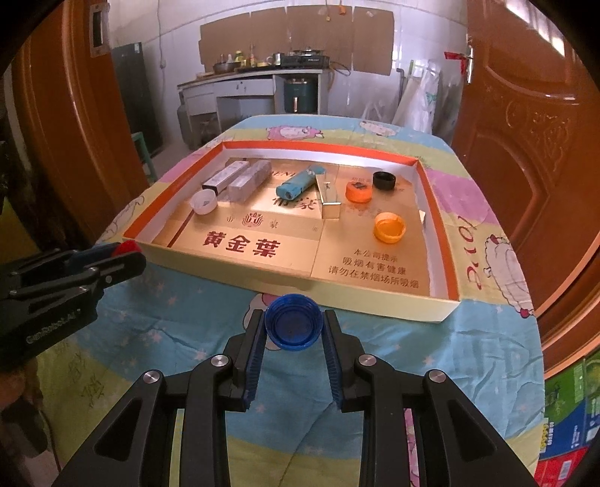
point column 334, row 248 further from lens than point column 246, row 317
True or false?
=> true
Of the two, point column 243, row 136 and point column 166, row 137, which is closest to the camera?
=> point column 243, row 136
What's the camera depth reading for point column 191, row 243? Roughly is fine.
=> around 21 cm
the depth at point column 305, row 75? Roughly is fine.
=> around 128 cm
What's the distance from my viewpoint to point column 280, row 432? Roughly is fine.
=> around 11 cm
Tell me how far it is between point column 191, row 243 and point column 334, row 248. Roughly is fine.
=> around 14 cm
